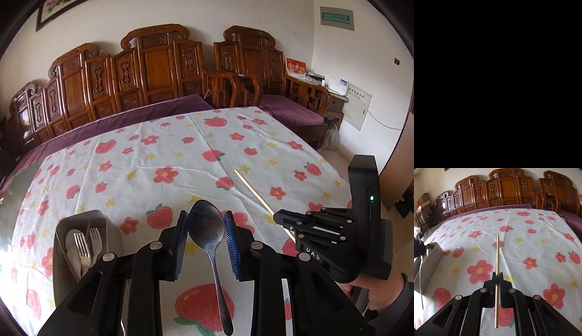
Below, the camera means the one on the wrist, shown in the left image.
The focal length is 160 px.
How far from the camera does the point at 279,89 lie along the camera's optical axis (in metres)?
1.241

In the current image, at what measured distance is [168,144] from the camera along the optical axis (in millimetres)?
430

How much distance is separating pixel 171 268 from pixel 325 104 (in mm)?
1360

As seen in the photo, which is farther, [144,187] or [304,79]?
[304,79]

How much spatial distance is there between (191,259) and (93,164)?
384mm

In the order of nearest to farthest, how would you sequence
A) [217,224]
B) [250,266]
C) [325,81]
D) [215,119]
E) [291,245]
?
[250,266] → [217,224] → [291,245] → [215,119] → [325,81]

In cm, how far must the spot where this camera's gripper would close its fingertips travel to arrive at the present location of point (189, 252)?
12.3

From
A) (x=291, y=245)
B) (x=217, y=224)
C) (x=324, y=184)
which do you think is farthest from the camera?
(x=324, y=184)

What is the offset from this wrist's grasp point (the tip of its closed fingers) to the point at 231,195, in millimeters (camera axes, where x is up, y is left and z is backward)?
(-3, -47, -168)

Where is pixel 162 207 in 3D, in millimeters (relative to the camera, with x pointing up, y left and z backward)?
(-58, 80, -280)

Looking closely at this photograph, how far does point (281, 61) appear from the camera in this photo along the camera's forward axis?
1.106 metres

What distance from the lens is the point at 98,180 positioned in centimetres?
32.8

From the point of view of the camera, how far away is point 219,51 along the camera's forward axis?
0.974 m

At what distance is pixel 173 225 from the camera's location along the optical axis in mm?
254

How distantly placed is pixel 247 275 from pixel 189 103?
1053 mm

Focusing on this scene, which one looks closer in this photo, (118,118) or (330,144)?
(118,118)

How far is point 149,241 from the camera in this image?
23.1cm

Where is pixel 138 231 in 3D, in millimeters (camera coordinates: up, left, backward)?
(-95, 117, -243)

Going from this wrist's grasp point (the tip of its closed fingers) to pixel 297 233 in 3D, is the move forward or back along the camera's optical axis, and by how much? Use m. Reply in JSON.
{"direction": "forward", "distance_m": 0.027}

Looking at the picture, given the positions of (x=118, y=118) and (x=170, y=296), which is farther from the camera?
(x=118, y=118)

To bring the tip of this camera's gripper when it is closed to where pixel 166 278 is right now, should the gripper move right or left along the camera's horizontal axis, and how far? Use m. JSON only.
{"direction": "left", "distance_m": 0.019}

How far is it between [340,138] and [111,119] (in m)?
2.117

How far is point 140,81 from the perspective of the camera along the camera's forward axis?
3.088 ft

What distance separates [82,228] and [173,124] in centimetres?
42.9

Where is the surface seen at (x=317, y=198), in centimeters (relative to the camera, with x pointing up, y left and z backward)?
(-4.9, -24.2, -28.4)

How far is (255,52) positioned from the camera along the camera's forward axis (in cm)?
102.8

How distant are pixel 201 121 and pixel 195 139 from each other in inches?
4.89
